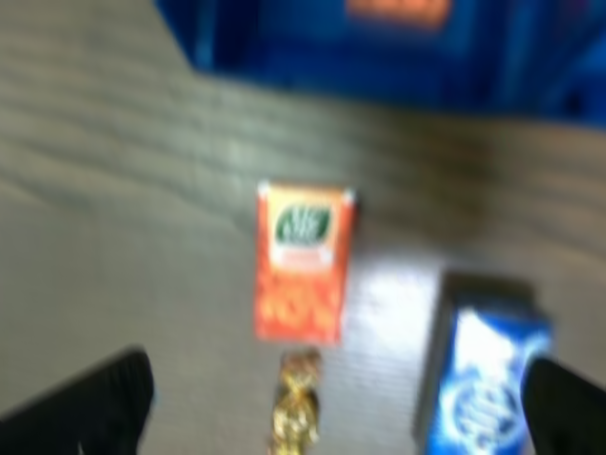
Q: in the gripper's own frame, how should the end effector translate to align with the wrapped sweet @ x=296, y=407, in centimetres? The offset is 1.9 centimetres to the left and 8.1 centimetres down.
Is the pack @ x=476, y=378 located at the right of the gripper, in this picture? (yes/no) yes
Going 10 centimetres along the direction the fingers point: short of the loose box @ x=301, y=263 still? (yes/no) no
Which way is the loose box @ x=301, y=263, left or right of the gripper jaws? Confirmed: left.
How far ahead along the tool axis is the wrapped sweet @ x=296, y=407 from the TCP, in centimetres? Roughly 5.8 centimetres.
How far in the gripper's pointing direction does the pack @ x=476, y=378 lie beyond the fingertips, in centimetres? 4.8 centimetres in the pointing direction.
